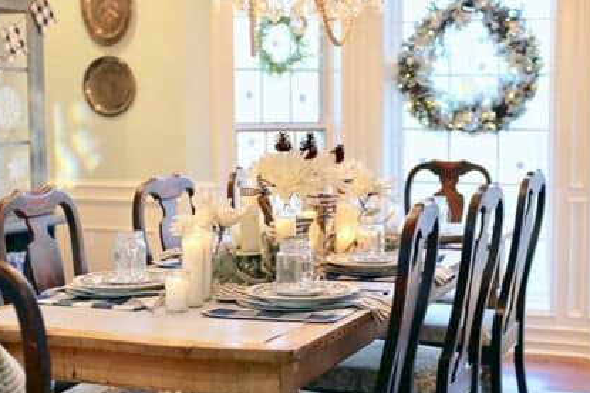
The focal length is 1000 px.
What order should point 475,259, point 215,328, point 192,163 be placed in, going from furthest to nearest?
point 192,163 → point 475,259 → point 215,328

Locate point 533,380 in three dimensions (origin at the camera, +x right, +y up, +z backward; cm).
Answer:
(120, -93, -497)

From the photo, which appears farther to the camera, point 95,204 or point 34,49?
point 95,204

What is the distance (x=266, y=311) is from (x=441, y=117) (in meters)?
3.17

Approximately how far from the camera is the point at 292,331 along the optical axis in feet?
8.29

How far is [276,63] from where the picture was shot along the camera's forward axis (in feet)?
19.1

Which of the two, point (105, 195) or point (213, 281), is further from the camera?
point (105, 195)

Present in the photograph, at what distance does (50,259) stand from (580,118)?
3181 millimetres

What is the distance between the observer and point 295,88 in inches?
231

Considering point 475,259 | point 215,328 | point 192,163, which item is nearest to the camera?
point 215,328

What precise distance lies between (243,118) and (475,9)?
57.7 inches

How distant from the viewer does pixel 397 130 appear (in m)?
5.86

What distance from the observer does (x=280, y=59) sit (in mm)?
5836

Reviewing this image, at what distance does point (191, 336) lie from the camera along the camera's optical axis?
246 centimetres

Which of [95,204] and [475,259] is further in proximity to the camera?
[95,204]

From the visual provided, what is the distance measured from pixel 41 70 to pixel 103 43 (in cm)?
90

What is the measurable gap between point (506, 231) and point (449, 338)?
81.7 inches

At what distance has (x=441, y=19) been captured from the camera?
223 inches

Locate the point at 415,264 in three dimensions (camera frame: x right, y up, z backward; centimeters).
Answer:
(32, -18, -266)

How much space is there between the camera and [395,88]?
228 inches

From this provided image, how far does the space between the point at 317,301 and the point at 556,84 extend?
3145 millimetres

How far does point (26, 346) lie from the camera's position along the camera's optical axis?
6.09ft

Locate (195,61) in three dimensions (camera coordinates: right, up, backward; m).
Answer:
(-0.55, 0.74, -5.60)
